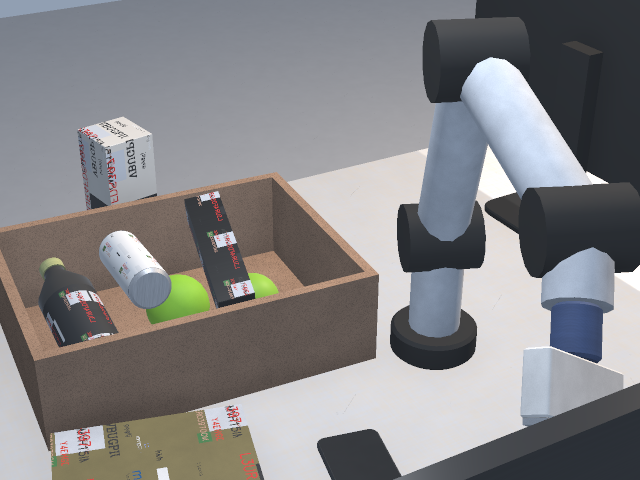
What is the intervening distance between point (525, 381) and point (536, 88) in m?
0.797

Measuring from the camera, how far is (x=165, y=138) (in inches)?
162.22

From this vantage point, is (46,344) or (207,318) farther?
(46,344)

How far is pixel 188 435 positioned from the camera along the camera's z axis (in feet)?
3.672

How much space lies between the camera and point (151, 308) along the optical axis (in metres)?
1.257

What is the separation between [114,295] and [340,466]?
0.449m

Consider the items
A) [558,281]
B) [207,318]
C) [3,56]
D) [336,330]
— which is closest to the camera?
[558,281]

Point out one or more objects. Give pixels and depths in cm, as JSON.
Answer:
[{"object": "box", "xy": [218, 250], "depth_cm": 128.8}]

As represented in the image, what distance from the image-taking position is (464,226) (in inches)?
46.78

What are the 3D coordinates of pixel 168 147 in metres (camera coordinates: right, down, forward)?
(-0.580, -0.354, 4.048)

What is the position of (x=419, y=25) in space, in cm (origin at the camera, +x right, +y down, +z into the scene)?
(50.2, -108.2, 533.8)

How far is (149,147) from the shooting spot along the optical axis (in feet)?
4.609

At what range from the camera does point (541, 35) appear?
1528mm

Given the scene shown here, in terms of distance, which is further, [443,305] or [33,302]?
[33,302]

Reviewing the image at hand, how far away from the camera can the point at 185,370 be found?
1173mm

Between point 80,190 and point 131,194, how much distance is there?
2.392 metres

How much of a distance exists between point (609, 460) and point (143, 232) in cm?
85.0

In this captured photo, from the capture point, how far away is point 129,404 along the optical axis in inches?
45.68
